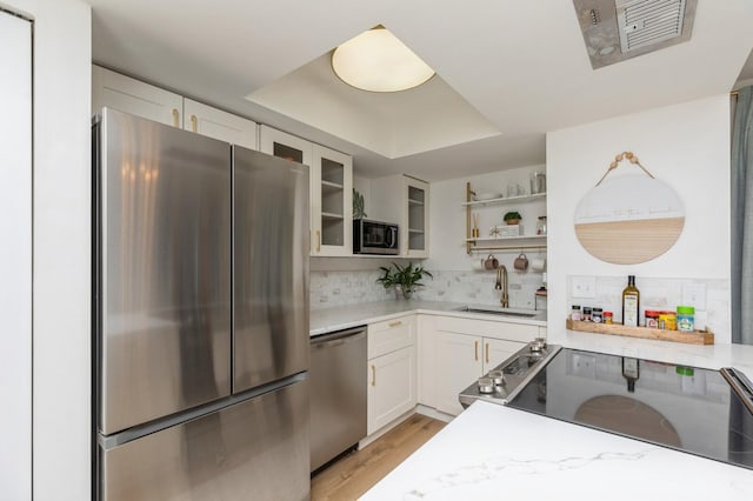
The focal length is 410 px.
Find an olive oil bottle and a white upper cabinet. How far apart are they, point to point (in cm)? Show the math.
Olive oil bottle: pixel (631, 302), depth ≈ 217.1 cm
White upper cabinet: pixel (168, 108), depth ≈ 195.9 cm
Gap across the image ≈ 251.0 cm
Depth gap = 217.1 − 195.9 = 21.2 cm
Distance = √(gap across the image² + depth gap²) = √(251.0² + 21.2²) = 251.9 cm
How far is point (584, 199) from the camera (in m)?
2.382
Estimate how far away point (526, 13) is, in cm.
152.5
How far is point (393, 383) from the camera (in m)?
2.801
